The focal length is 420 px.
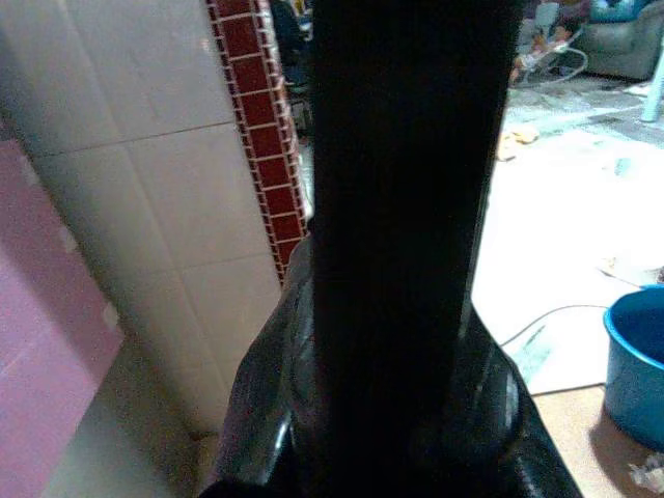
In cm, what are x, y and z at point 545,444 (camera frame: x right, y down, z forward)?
(3.1, 2.9, 6.2)

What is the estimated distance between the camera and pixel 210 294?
31.93 inches

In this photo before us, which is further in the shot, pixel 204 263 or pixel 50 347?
pixel 204 263

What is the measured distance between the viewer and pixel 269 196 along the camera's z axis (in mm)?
705

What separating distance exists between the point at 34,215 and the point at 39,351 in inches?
6.99

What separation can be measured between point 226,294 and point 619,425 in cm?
86.2

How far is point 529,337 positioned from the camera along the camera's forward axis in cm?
114.1

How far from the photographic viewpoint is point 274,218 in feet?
2.377

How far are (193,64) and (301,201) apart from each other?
0.857 feet

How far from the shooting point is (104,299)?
666mm

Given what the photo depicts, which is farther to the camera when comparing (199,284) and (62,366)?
(199,284)

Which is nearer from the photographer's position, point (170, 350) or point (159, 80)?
point (159, 80)

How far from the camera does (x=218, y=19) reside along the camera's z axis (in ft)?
1.908

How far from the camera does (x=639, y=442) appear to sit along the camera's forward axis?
86.4 cm

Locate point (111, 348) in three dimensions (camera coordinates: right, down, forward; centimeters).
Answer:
(-34.1, 15.8, 65.0)

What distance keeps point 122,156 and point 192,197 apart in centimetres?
12.3

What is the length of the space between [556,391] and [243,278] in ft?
2.540

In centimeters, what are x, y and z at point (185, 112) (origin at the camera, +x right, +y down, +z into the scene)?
(-22.5, -20.2, 64.4)

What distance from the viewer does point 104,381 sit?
2.078 feet

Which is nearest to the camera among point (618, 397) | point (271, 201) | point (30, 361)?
point (30, 361)

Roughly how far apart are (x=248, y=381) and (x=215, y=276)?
0.758 meters

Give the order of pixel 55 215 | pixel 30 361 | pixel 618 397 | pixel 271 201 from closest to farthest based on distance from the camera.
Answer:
pixel 30 361 → pixel 55 215 → pixel 271 201 → pixel 618 397

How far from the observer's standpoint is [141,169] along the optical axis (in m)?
0.689
